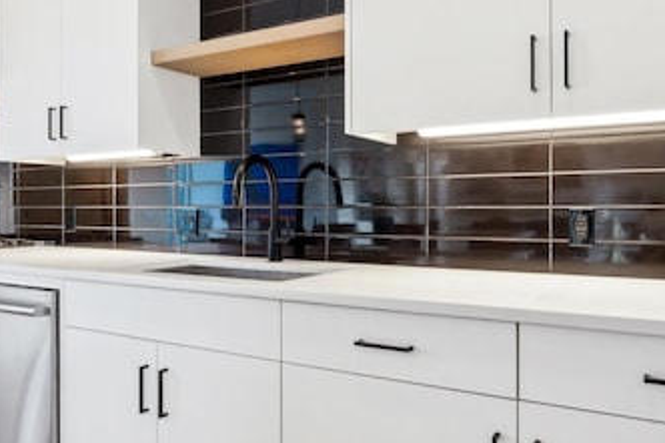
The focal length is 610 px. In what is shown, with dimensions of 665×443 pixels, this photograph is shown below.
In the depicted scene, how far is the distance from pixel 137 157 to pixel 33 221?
943 millimetres

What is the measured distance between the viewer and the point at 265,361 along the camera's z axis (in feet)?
5.09

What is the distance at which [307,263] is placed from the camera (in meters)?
2.18

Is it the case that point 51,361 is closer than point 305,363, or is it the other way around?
point 305,363

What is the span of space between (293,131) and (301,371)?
1040 millimetres

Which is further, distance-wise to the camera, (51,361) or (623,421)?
(51,361)

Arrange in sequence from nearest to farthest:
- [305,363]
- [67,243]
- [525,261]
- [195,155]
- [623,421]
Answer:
[623,421]
[305,363]
[525,261]
[195,155]
[67,243]

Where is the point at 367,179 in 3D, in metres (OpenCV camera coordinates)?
(0.13, -0.15, 2.10)

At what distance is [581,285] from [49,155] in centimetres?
209

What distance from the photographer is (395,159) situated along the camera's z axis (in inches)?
80.2

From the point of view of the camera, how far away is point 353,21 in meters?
1.69

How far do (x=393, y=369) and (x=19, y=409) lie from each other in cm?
143

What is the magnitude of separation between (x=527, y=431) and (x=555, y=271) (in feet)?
2.24

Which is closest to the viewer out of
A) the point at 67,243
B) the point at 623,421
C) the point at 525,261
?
the point at 623,421

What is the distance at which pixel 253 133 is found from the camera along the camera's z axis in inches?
93.1

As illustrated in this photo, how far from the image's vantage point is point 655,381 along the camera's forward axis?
1.06m

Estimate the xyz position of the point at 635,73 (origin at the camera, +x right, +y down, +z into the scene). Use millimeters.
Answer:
(677, -331, 1309)

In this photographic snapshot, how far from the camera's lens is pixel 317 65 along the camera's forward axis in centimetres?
219

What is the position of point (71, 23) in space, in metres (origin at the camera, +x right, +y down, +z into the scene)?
(-1.01, -0.78, 2.41)

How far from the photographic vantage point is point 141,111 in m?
2.23

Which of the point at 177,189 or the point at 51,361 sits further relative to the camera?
the point at 177,189

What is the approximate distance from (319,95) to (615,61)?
1.10 metres

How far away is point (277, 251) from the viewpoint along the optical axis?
2212 mm
